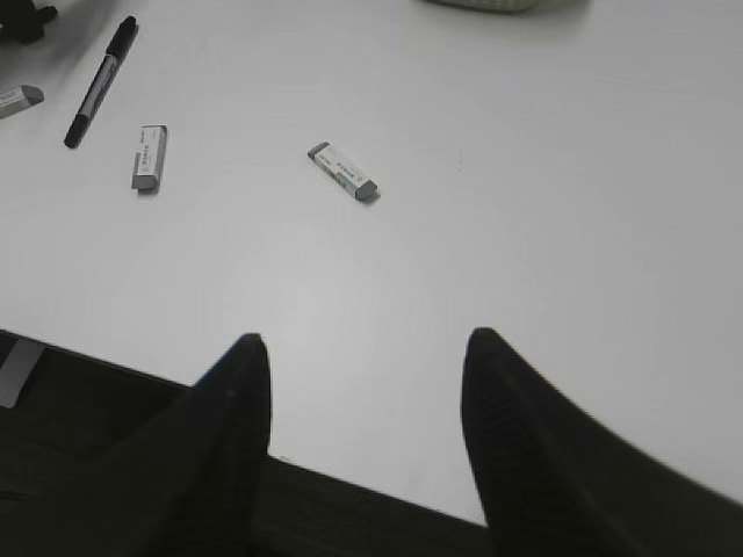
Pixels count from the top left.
How much approach distance remains between the fingertips and the eraser at x=153, y=136? Answer: roughly 33.0 centimeters
Lateral shift needed to align the end effector with the eraser at x=153, y=136? Answer: left 15.3 centimeters
